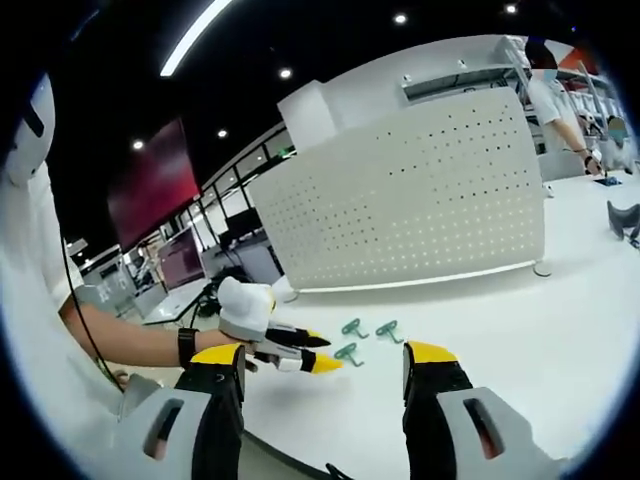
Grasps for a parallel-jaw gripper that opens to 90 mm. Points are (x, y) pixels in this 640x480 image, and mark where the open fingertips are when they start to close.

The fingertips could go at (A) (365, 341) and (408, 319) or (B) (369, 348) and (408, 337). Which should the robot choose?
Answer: A

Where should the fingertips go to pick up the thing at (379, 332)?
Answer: [[369, 336], [406, 326]]

